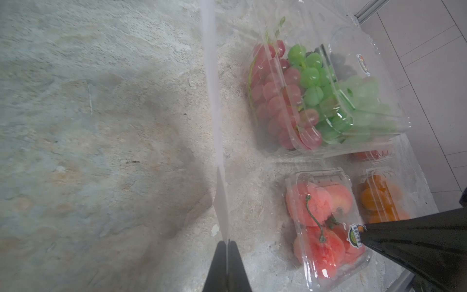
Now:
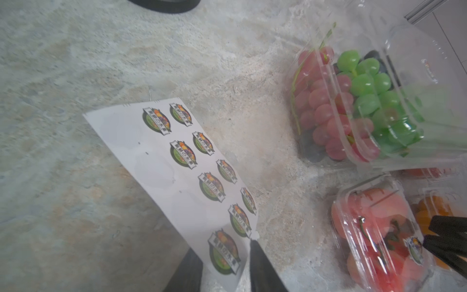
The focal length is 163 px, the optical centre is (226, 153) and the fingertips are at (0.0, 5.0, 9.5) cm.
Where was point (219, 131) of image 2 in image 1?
[173, 127]
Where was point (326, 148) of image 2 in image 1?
[278, 139]
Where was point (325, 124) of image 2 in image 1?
[277, 116]
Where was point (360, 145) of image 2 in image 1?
[304, 134]
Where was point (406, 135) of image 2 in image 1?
[339, 123]
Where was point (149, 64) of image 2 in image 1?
[87, 55]
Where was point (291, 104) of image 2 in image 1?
[249, 97]
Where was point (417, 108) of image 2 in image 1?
[348, 98]
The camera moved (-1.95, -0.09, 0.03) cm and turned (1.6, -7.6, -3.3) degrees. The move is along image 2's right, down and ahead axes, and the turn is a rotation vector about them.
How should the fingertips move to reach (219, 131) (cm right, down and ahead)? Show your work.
In image 1: (173, 127)
Lens distortion: small
Without the rotation = (173, 127) rotated by (-1.6, 7.6, 3.3) degrees = (198, 130)
Shift in x = 198 - 219 = -21 px
Pixels from centre = 198 - 226 = -28 px
Depth = (focal length · move right - pixels from centre · move ahead) / shift = (163 · (-1.95) - (-28) · 0.03) / (-21) = (-317.85 - (-0.84)) / (-21) = -317.01 / (-21) = 15.1 cm
Right of the camera = (x - centre x) · depth / focal length = (219 - 226) · 15.1 / 163 = -0.6 cm
Down from the camera = (y - centre y) · depth / focal length = (131 - 153) · 15.1 / 163 = -2.0 cm
Offset = (right, down, depth) - fingertips = (-0.6, -2.0, 15.1) - (0.0, 5.0, 9.5) = (-0.6, -7.0, 5.6) cm
Would closing now pinch that exact spot? no
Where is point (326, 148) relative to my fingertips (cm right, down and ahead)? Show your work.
In image 1: (278, 139)
Lens distortion: small
Without the rotation = (278, 139) rotated by (-1.6, 7.6, 3.3) degrees = (304, 147)
Shift in x = 304 - 326 = -22 px
Pixels from centre = 304 - 226 = 78 px
Depth = (focal length · move right - pixels from centre · move ahead) / shift = (163 · (-1.95) - 78 · 0.03) / (-22) = (-317.85 - 2.34) / (-22) = -320.19 / (-22) = 14.6 cm
Right of the camera = (x - centre x) · depth / focal length = (326 - 226) · 14.6 / 163 = 9.0 cm
Down from the camera = (y - centre y) · depth / focal length = (148 - 153) · 14.6 / 163 = -0.4 cm
Offset = (right, down, depth) - fingertips = (9.0, -0.4, 14.6) - (0.0, 5.0, 9.5) = (9.0, -5.4, 5.1) cm
Would closing now pinch that exact spot? no
